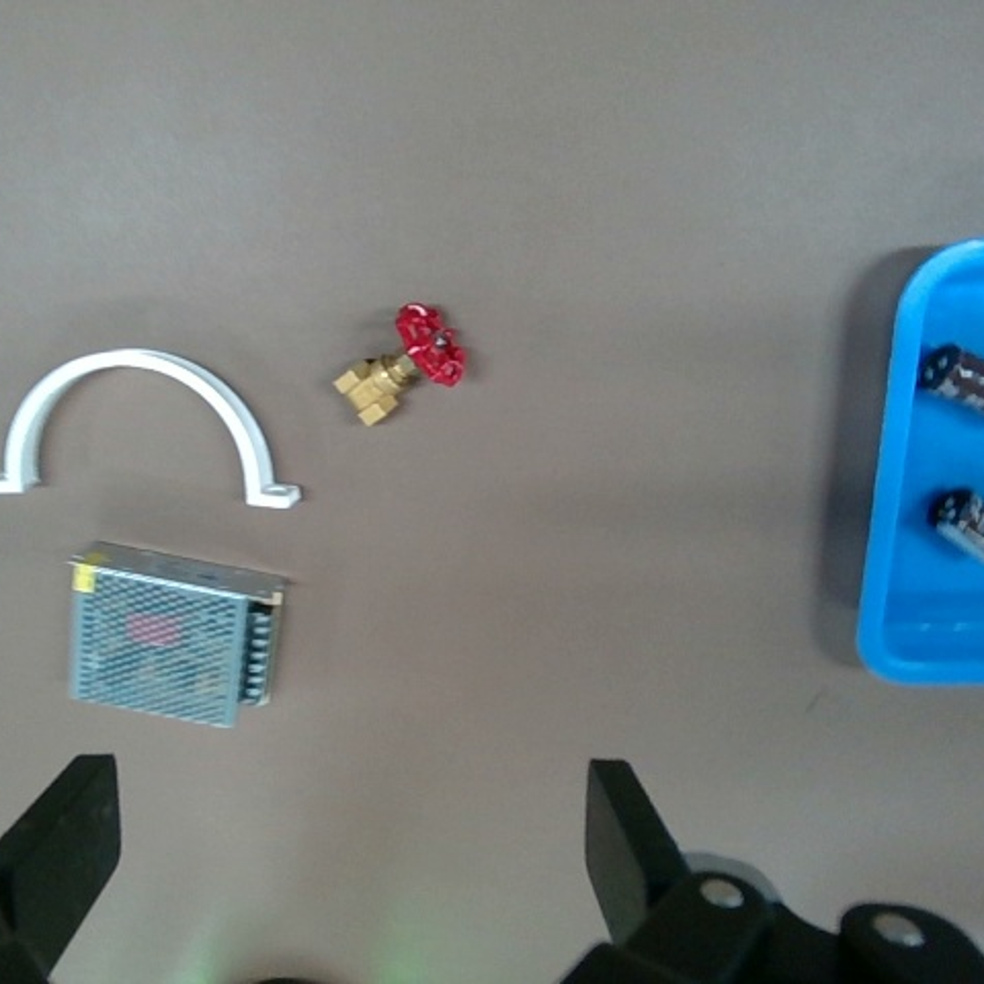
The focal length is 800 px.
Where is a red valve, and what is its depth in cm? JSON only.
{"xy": [429, 343], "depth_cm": 43.9}
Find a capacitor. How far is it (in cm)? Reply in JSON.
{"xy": [954, 374], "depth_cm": 43.5}
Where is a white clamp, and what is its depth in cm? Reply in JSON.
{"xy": [19, 476], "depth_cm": 49.8}
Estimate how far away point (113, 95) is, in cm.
44.9
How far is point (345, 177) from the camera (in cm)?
45.4
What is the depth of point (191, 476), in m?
0.514
